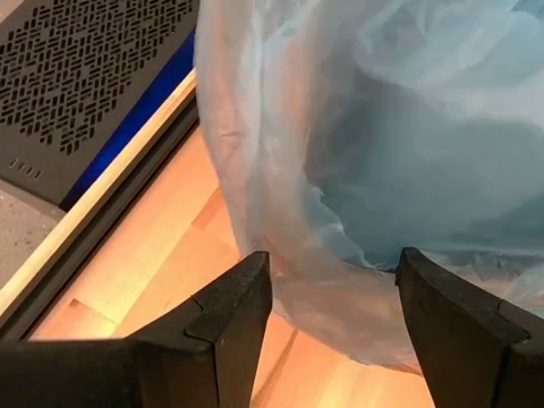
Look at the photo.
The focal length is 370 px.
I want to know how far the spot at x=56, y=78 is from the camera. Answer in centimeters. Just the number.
56.4
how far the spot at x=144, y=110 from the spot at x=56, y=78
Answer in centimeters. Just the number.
13.2
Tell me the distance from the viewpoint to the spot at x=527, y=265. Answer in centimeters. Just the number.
10.3
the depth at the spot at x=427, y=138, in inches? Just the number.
4.1
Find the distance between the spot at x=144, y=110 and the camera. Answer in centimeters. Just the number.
56.6
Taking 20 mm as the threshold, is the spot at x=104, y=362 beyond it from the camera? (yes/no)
yes
